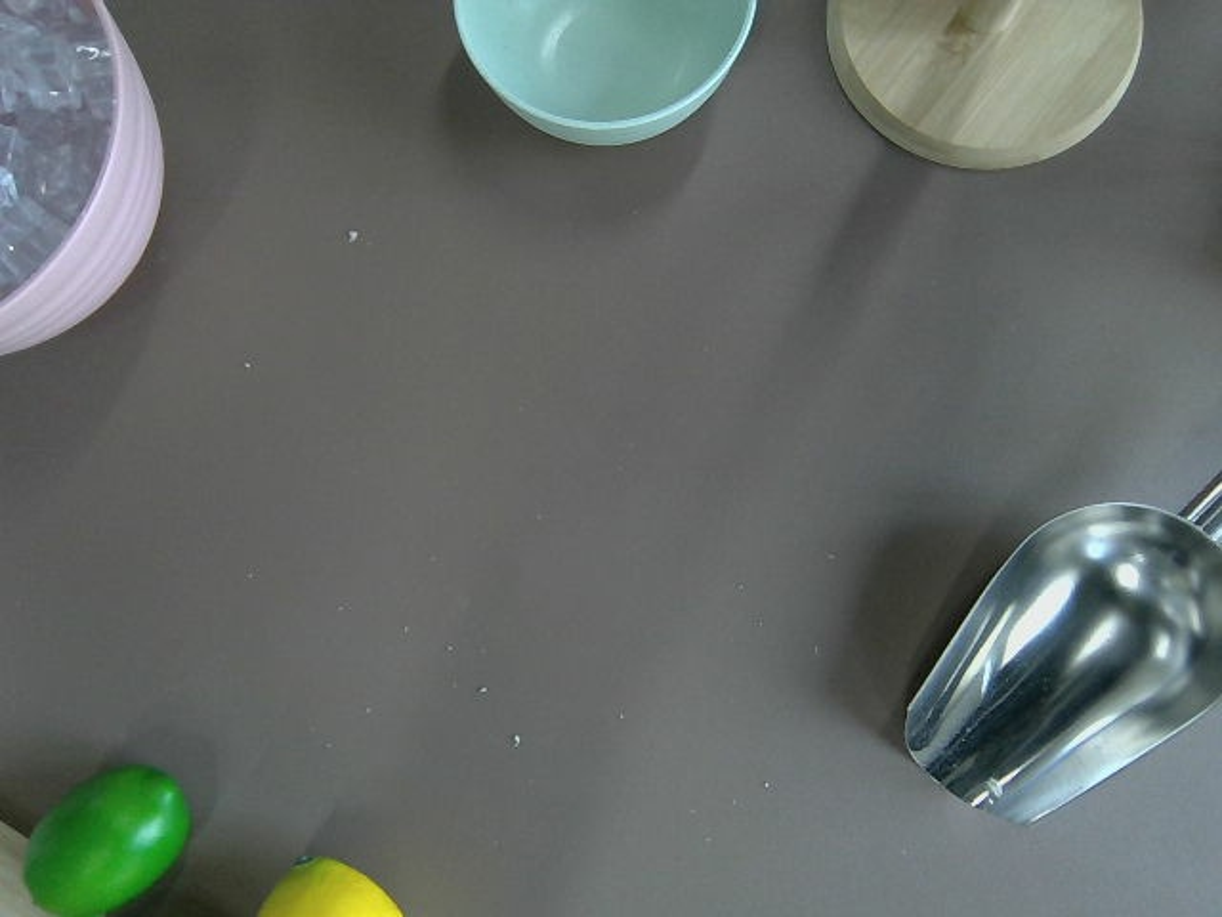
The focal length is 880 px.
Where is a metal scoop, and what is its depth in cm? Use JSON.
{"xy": [1083, 658], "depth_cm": 37.2}
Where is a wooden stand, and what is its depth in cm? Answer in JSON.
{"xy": [978, 85], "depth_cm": 42.1}
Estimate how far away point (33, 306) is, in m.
0.351
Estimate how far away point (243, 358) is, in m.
0.432
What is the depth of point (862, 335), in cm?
41.8
